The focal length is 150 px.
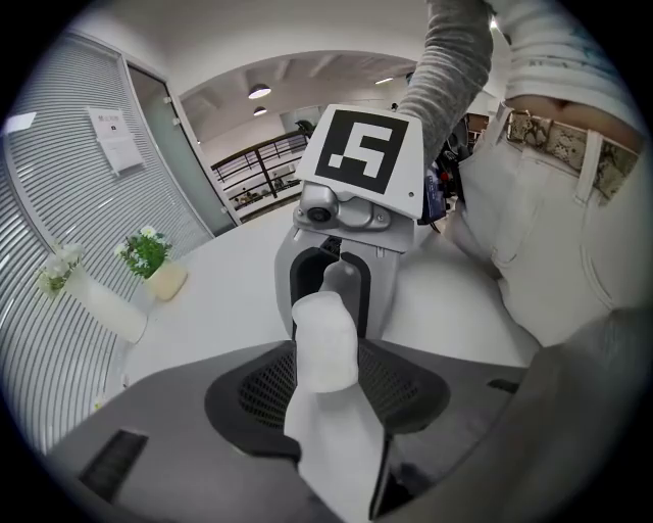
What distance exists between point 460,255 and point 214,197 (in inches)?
102.49

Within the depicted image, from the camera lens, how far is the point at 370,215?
12.0cm

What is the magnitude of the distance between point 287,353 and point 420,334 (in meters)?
0.157

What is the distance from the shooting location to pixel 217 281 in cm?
29.5

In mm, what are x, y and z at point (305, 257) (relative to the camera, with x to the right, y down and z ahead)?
(-21, -3, 144)

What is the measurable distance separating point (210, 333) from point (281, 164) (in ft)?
10.273

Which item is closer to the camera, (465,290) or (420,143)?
(420,143)

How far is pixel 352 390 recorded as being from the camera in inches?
5.05

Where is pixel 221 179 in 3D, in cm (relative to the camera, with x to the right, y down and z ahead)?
(-195.1, -151.3, 229.7)

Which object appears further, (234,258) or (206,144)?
(206,144)

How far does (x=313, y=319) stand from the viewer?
11.1 centimetres

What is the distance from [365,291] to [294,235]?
85mm

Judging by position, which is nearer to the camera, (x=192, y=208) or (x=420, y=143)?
(x=420, y=143)

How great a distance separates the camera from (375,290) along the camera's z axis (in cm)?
13.0

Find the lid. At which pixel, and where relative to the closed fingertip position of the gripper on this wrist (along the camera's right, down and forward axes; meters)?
(324, 347), offset (-0.010, 0.013, 0.000)

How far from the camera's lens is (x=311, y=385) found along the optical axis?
9.1cm

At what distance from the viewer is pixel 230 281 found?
0.286m

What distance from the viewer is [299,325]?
113 millimetres
